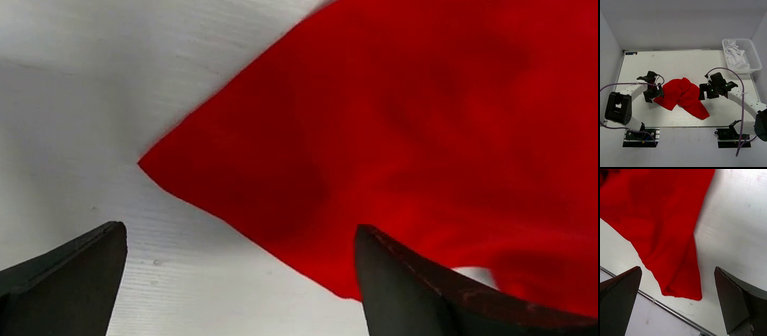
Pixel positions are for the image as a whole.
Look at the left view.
Question: How far is the red t-shirt @ column 400, row 117 laterally from where the fingertips are (millimeters)?
Answer: right: 57 millimetres

